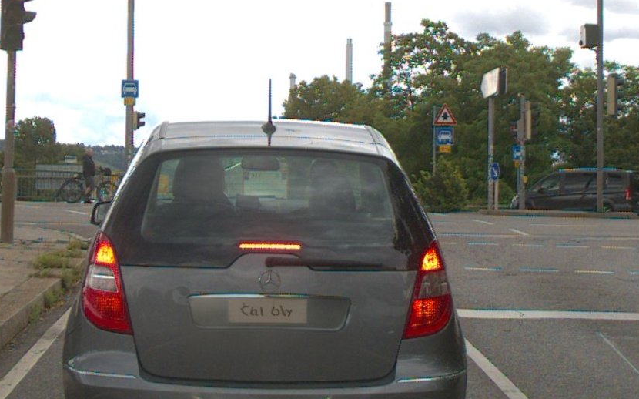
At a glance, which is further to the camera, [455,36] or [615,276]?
[455,36]

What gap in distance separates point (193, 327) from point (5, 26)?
1063cm

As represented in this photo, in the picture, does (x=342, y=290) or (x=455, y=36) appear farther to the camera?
(x=455, y=36)

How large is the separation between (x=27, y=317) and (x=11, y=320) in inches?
24.2

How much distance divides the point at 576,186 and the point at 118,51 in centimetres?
1707

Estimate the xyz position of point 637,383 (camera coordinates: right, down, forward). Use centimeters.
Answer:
(203, 112, 810)

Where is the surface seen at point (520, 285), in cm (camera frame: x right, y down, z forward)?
(218, 89, 1363)

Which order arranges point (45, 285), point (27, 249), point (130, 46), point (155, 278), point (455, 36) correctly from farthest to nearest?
point (455, 36) → point (130, 46) → point (27, 249) → point (45, 285) → point (155, 278)

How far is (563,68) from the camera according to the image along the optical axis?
59388 mm

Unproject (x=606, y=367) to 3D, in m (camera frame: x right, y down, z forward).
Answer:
(1.94, 1.08, 8.57)

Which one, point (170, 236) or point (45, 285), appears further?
point (45, 285)

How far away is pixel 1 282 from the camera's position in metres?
11.2

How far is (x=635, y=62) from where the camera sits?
196 feet

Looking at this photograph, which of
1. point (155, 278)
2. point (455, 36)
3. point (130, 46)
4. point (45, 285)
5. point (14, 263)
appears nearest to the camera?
point (155, 278)

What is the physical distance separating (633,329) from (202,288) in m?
6.25

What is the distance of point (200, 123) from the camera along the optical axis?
221 inches

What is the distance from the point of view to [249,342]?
5229 millimetres

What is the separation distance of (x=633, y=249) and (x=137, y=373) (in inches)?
596

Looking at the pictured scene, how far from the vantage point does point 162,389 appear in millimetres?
5012

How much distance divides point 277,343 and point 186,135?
928 mm

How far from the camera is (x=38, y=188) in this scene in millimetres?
40805

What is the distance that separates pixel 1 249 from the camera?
14.4 meters

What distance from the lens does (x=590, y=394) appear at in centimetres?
777
